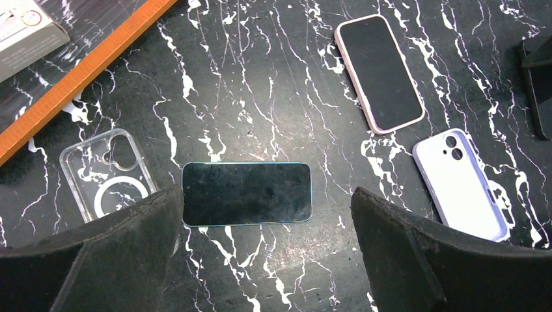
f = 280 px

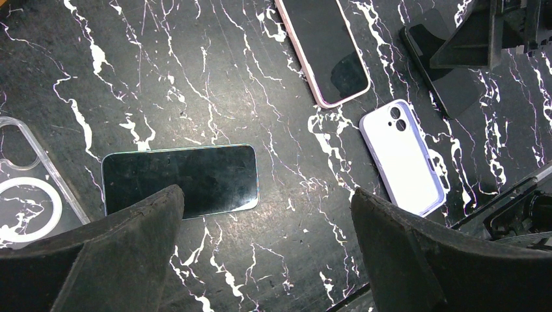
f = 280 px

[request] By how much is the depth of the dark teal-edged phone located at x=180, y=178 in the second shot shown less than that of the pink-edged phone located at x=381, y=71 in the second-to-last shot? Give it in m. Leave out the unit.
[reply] 0.080
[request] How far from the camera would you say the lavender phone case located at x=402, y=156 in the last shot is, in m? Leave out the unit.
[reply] 0.363
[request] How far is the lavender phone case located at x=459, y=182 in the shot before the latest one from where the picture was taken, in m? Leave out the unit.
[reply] 0.359
